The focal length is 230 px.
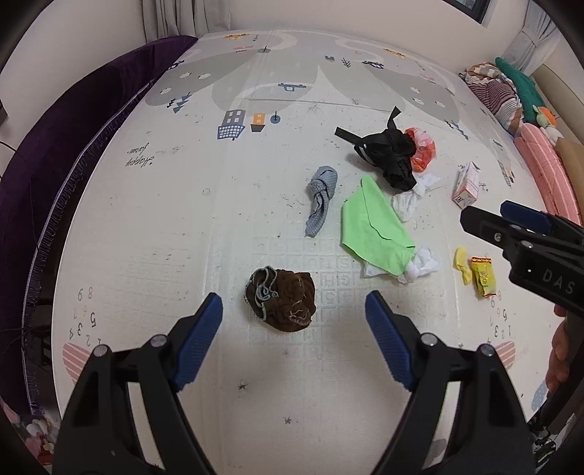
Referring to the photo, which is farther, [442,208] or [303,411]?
[442,208]

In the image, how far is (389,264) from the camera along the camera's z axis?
29.2 centimetres

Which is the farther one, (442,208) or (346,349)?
(442,208)

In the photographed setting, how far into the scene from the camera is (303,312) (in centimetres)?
22.5

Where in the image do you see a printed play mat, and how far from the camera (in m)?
[226,190], 0.346 m

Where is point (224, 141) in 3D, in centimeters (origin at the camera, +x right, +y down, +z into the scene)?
(-13.2, -18.1, 38.8)

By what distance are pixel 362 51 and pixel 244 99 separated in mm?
676

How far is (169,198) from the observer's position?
33.5 centimetres

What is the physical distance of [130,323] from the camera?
0.25m

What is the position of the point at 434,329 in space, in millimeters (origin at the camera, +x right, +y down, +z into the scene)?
(220, 146, 279)

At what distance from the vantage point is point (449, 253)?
0.33 m

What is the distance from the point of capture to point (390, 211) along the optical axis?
34.8 centimetres

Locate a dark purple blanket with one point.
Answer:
[54,156]

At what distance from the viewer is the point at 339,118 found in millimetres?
434

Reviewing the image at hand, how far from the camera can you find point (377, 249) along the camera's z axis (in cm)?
30.7

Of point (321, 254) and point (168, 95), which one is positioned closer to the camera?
point (321, 254)

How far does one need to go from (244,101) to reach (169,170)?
236 millimetres

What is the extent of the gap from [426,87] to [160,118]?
0.90 metres

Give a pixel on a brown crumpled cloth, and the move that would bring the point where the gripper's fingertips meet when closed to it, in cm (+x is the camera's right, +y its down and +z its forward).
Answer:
(281, 299), offset (-1.2, 3.1, 9.6)

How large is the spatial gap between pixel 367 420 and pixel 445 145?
60.9cm
